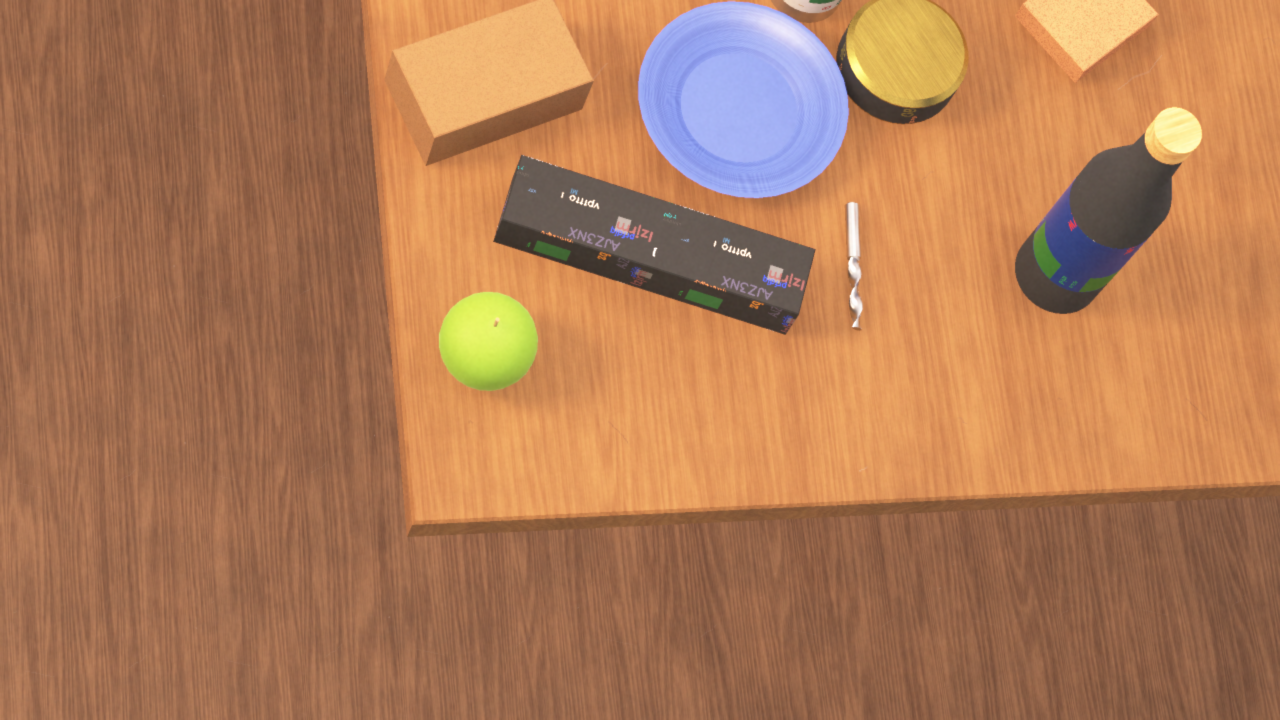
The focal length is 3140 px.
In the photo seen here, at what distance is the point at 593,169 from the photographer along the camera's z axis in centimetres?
206.6

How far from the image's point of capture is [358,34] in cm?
307.3

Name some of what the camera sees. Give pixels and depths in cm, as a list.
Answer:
- plate [743, 99]: 210.0 cm
- box [488, 80]: 202.1 cm

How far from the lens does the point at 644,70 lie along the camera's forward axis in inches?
81.79

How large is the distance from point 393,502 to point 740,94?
3.015 ft

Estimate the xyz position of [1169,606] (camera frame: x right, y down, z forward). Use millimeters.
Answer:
(510, 238, 3029)

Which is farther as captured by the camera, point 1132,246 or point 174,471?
point 174,471

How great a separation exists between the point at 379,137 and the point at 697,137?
211 millimetres

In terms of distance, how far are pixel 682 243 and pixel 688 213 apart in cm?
2.2

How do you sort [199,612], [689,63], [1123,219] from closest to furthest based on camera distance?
[1123,219], [689,63], [199,612]

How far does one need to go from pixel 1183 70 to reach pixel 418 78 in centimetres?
54.5

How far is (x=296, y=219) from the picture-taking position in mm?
2993

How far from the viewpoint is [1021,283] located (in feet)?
6.862

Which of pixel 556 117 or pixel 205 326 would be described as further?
pixel 205 326

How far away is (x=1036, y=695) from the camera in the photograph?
9.746 feet

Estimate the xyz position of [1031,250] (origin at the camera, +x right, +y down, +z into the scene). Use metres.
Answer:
(0.257, -0.072, 2.066)

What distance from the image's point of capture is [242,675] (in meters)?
2.830

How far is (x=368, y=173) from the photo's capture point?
3024 mm
